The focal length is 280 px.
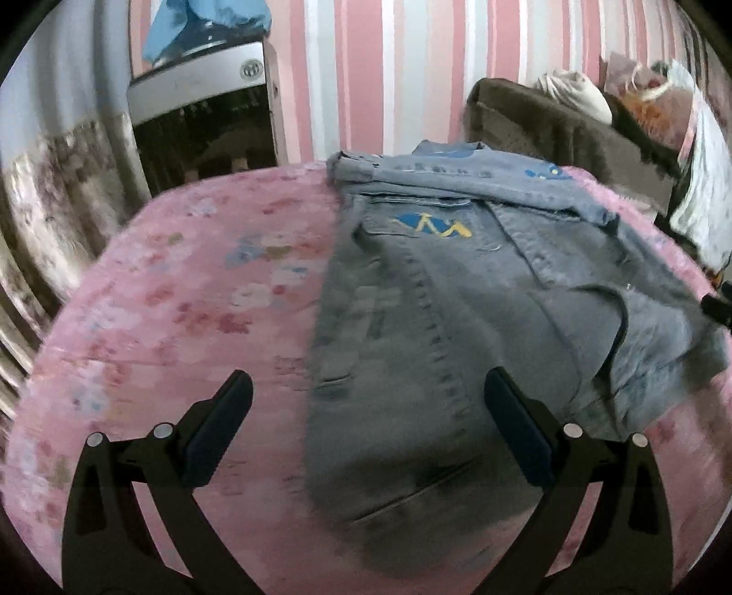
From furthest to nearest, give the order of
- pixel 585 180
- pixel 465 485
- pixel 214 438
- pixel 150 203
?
pixel 585 180 > pixel 150 203 > pixel 465 485 > pixel 214 438

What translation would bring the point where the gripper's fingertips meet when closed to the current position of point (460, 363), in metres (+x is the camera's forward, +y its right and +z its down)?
(0.002, 0.047, 0.000)

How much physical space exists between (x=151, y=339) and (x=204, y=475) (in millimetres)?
176

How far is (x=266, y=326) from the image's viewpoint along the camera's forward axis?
0.19 metres

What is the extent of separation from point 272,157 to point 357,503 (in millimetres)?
679

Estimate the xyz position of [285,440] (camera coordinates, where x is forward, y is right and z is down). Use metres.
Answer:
(0.131, -0.042, 0.077)

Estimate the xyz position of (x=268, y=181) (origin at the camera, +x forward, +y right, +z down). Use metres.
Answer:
(0.413, -0.156, -0.180)

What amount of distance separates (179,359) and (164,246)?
19.8 centimetres

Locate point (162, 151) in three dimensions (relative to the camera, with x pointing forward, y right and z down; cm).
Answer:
(48.0, -48.3, -33.8)

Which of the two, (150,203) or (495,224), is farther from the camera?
(150,203)

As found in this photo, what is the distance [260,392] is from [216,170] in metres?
0.66

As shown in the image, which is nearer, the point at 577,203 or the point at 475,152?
the point at 577,203

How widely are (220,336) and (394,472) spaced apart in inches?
5.94

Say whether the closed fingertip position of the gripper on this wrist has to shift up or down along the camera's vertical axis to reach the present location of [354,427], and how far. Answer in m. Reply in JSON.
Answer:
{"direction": "down", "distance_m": 0.024}

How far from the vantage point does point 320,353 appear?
0.15 meters

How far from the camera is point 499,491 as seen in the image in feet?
0.31

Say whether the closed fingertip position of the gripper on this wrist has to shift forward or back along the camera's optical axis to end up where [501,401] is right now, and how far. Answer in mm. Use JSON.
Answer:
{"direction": "back", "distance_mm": 39}

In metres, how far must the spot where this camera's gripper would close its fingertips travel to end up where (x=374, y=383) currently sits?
0.009

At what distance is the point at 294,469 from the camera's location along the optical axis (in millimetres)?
119

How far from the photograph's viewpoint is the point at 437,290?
17.3 centimetres

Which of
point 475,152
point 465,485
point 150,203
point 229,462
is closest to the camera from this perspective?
point 465,485

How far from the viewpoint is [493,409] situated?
96 millimetres

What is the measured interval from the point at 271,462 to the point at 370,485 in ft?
0.18

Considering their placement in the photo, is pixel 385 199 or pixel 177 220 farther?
pixel 177 220

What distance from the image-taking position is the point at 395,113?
805mm

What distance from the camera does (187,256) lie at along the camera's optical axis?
264 millimetres

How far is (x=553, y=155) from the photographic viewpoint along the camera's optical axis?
1.725ft
